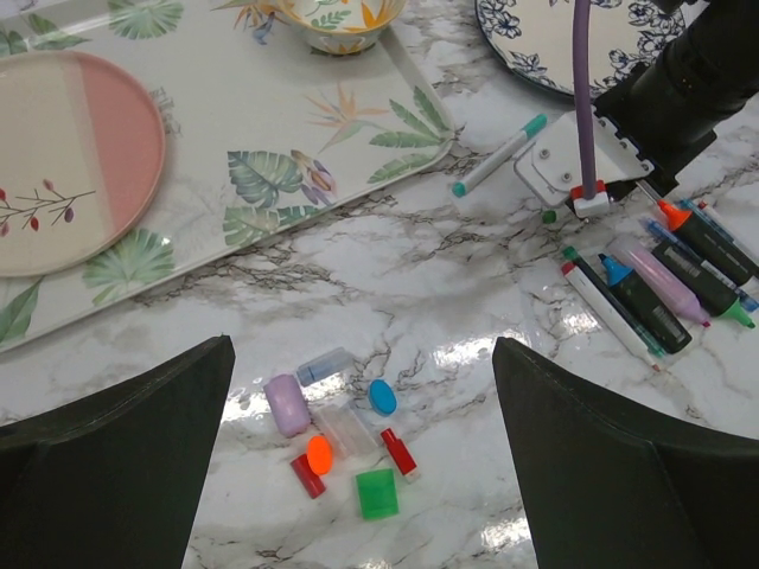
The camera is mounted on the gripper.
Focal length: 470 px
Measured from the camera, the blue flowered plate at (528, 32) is 0.471 meters away.
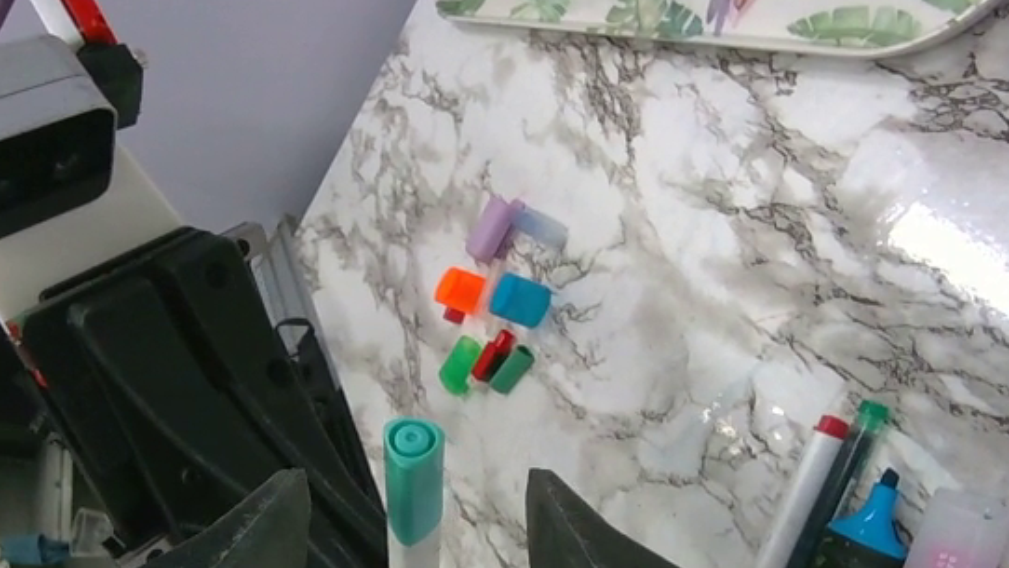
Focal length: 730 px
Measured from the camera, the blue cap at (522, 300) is 0.419 meters away.
